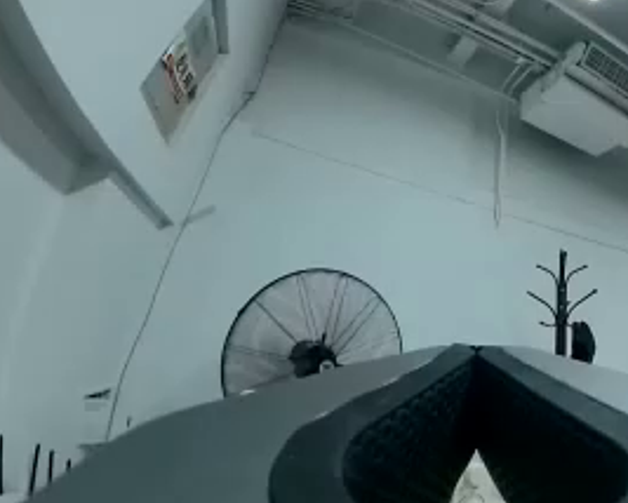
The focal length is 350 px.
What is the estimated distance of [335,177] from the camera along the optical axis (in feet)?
6.784

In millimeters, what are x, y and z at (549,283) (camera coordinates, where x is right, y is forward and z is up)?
(1502, 2040, -285)

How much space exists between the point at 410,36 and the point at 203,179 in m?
1.622

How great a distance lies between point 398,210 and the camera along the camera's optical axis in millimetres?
2063

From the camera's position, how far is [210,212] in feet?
6.449

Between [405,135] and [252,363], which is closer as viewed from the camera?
[252,363]

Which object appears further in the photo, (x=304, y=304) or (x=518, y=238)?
(x=518, y=238)

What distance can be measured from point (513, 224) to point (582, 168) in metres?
0.924

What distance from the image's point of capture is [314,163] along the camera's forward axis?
207.3cm

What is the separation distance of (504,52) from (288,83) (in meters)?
1.450

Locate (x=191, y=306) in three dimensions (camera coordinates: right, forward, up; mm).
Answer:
(-589, 1868, -269)

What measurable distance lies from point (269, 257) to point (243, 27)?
1145mm

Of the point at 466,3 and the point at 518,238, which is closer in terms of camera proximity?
the point at 466,3

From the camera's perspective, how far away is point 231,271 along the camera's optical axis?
1.919 metres

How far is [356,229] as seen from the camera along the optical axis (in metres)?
2.022

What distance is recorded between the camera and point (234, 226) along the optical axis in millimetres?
1963

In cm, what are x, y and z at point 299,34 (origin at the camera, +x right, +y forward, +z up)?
(-18.9, 218.5, 140.2)

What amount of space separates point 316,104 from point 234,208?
0.787 metres

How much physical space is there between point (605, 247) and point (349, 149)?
6.797 ft

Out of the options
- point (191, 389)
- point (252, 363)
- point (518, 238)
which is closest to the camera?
point (252, 363)

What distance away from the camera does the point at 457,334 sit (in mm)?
1953

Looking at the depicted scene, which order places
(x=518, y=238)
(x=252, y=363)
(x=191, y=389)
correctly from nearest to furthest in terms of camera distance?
(x=252, y=363), (x=191, y=389), (x=518, y=238)

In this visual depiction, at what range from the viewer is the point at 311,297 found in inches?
61.43
